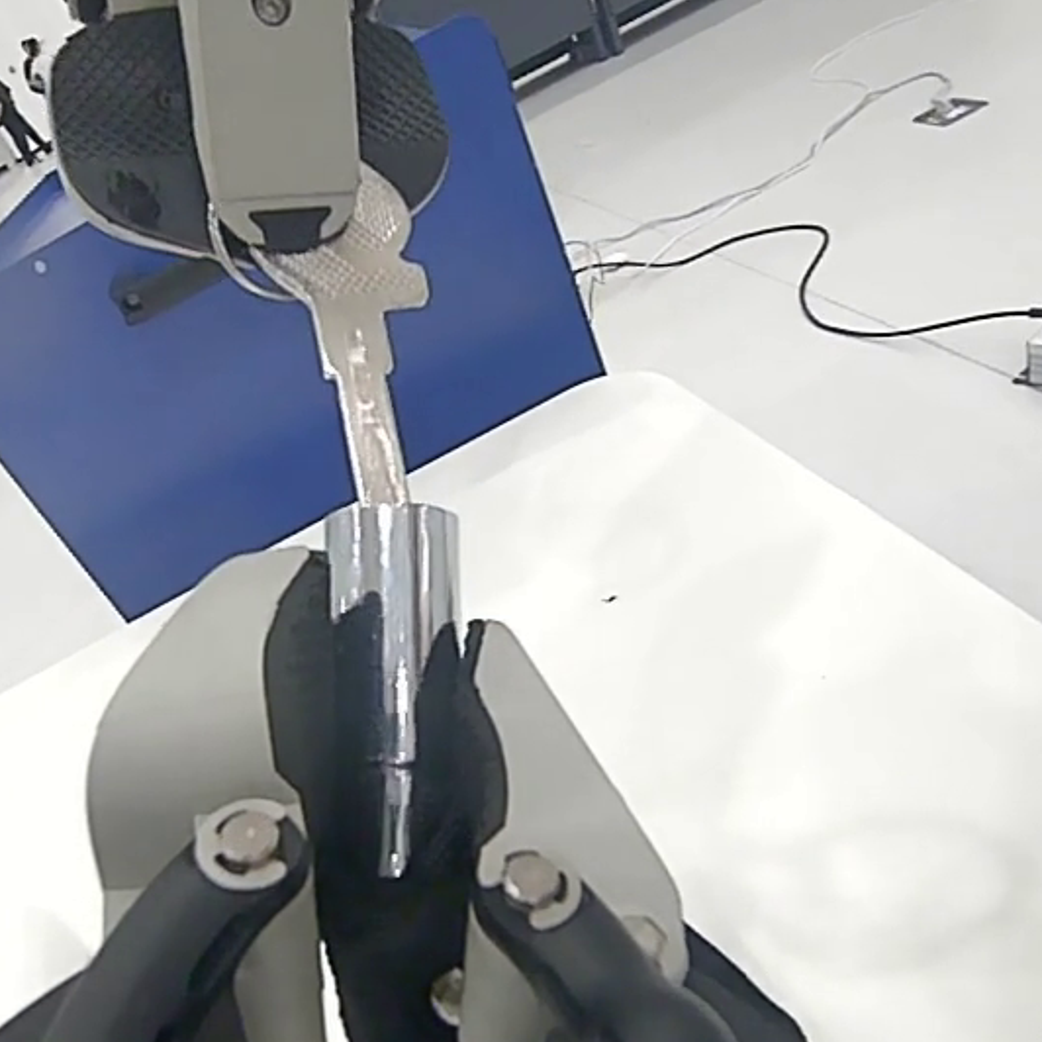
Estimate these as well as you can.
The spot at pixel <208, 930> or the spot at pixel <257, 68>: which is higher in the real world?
the spot at pixel <257, 68>
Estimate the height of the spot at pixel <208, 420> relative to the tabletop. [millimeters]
73 mm
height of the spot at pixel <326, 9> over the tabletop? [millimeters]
267 mm
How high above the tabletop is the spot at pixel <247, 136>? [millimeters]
258 mm
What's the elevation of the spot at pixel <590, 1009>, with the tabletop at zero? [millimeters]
199 mm
